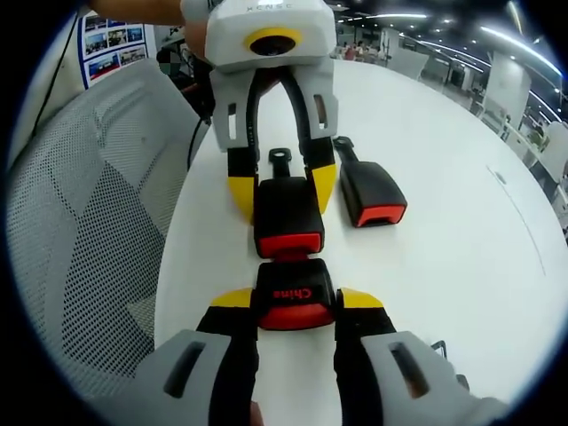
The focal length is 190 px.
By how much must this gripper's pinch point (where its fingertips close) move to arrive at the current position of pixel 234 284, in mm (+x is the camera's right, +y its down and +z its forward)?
(-47, -5, 12)

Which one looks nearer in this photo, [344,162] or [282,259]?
[282,259]

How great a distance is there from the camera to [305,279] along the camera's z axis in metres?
0.115

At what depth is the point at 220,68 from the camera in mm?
87

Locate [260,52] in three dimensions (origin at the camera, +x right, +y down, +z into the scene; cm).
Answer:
(-1.7, -9.4, 7.9)

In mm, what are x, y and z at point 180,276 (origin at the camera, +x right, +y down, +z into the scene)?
(-96, 56, 139)

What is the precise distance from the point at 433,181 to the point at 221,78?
280 mm

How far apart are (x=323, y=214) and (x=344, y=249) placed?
0.136ft

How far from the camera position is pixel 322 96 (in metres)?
0.118

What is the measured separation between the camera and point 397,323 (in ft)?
0.363

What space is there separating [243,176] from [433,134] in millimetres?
403

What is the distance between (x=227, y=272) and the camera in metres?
0.143

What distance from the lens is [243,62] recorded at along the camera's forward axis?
8.5 cm

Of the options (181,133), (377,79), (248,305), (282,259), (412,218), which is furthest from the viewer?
(377,79)

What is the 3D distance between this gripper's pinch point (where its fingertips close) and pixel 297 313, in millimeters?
25

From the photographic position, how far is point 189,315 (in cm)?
11.8

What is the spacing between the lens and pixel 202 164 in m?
0.238

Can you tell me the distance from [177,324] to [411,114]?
0.558 meters

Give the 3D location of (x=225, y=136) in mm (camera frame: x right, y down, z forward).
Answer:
(-46, -56, 123)

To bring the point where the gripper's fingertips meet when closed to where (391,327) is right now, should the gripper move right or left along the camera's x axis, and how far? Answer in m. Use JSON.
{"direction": "right", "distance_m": 0.041}

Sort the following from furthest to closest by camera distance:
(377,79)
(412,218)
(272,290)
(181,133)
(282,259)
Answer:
(377,79)
(181,133)
(412,218)
(282,259)
(272,290)

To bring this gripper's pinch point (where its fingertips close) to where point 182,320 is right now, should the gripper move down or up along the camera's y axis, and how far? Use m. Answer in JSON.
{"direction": "down", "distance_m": 0.024}

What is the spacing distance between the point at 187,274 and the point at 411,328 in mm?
193

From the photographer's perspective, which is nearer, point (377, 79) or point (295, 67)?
point (295, 67)

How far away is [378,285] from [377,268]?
0.015 m

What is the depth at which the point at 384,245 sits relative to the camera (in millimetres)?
157

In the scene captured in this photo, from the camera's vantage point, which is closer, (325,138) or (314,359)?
(314,359)
